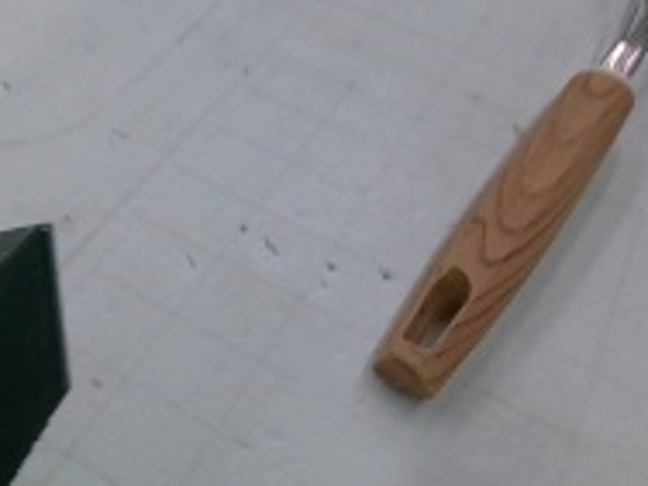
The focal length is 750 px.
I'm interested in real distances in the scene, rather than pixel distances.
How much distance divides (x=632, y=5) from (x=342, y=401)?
21.6 centimetres

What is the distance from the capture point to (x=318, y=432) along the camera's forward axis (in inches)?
6.48

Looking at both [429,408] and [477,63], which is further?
[477,63]

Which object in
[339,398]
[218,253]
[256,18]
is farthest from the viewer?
[256,18]

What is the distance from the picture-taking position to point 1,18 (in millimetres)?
236

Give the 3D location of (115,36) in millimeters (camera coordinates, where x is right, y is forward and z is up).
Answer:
(-67, 238, 67)

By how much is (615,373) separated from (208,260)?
105 millimetres

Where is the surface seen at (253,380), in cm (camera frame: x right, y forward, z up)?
(-1.6, 17.0, -3.1)

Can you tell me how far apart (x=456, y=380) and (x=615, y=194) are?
8.8cm

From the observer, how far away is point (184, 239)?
0.192 metres

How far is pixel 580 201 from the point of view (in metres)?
0.221

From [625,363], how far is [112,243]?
0.132 meters

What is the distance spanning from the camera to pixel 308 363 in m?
0.175

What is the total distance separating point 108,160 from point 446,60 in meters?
0.120

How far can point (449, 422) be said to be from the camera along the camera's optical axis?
170mm

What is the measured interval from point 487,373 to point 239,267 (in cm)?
6.6

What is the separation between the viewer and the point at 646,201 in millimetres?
226

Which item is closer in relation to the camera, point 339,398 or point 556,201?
point 339,398

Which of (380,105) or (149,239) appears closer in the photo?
(149,239)

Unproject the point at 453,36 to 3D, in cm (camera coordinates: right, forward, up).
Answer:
(4.6, 26.4, 7.4)

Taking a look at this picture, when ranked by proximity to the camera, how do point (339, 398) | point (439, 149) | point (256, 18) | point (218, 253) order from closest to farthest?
point (339, 398) → point (218, 253) → point (439, 149) → point (256, 18)

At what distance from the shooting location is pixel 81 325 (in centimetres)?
17.2

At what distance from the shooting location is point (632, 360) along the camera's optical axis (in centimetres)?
18.9
